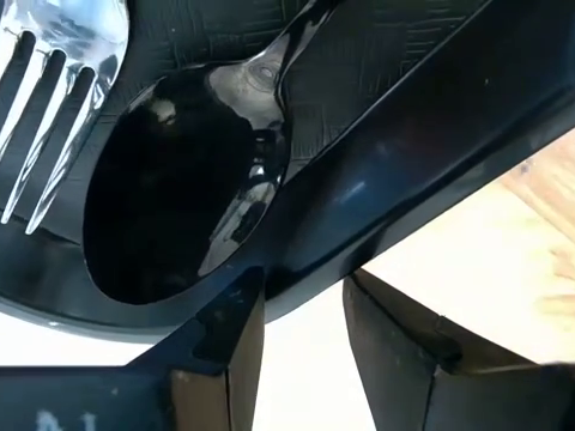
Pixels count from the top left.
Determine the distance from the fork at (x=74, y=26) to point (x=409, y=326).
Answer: Around 9.3 cm.
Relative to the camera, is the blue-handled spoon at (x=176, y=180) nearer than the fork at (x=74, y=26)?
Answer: no
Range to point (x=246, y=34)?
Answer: The depth is 8.7 cm.
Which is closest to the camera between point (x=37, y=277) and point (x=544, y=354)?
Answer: Point (x=37, y=277) is nearer.
